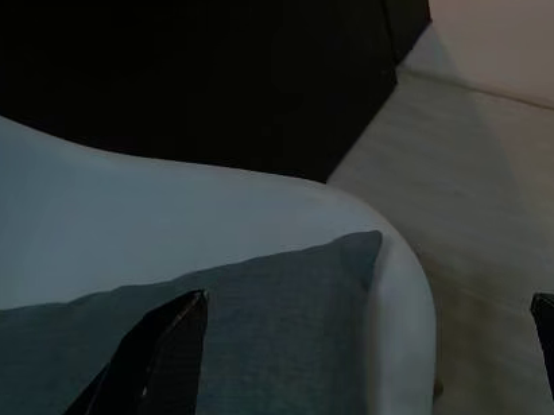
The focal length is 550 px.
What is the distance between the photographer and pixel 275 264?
31.6 cm

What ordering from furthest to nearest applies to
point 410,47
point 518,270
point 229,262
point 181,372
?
1. point 410,47
2. point 518,270
3. point 229,262
4. point 181,372

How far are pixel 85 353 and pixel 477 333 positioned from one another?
0.59 meters

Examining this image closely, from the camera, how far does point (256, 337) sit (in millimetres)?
283

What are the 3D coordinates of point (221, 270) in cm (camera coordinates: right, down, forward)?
(-3.2, 3.7, 32.7)

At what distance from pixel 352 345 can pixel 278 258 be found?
7.2 centimetres

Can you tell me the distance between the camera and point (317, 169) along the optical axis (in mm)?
920

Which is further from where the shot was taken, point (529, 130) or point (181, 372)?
point (529, 130)

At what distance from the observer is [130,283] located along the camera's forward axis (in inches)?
17.21

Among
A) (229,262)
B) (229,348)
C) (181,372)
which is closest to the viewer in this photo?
(181,372)

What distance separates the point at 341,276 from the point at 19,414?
0.18 metres

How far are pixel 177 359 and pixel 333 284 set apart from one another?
210 millimetres

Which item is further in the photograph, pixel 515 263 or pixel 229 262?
pixel 515 263

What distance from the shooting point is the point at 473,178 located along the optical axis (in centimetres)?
86.5

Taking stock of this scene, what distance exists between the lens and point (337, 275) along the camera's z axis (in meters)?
0.30

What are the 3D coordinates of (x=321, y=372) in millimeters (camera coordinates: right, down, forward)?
(22, 81, 264)

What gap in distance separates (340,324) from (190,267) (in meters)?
0.18

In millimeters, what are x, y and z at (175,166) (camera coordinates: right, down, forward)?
(-84, -34, 471)

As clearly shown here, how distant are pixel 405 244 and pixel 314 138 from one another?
0.57m

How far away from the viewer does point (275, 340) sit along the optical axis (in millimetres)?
279

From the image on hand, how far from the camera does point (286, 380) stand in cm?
26.4

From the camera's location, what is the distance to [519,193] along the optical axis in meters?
0.82
